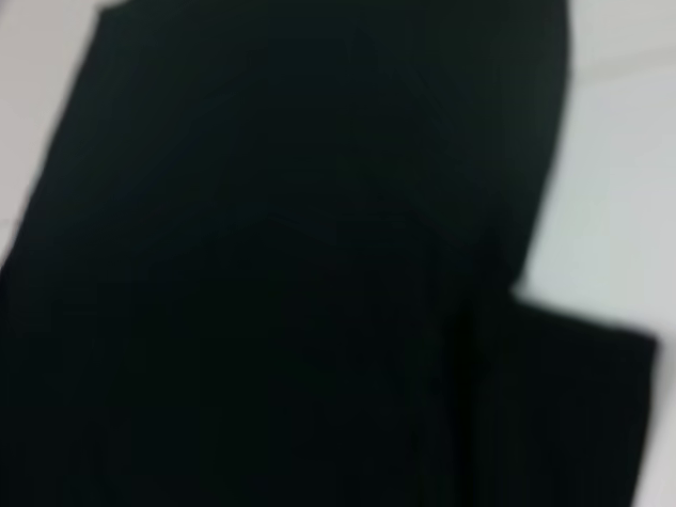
What's the distance from my viewpoint to the surface at <185, 128>? Give it in centimetres. A rough figure will do. Tell me briefly.
Somewhere near 56 cm.

Roughly how far is the surface at <147, 171> from the surface at <37, 327> in the actual scene? Give it in centimetres. A rough figure will do. Tell me briefly.
Around 16 cm, point to point.

Please compare the surface at <147, 171> and the surface at <334, 73> and say which is nearer to the camera. Tell me briefly.
The surface at <334, 73> is the nearer one.

Of the two, the surface at <177, 81> and the surface at <644, 319>, which is closest to the camera? Tell me briefly.
The closer one is the surface at <644, 319>.

Let me know the depth of the surface at <37, 327>. Give it in centimetres. A rough figure will do. Tell me briefly.
It's about 54 cm away.

depth of the surface at <77, 226>
Give it in centimetres. A rough figure will do. Tell me briefly.
Roughly 58 cm.

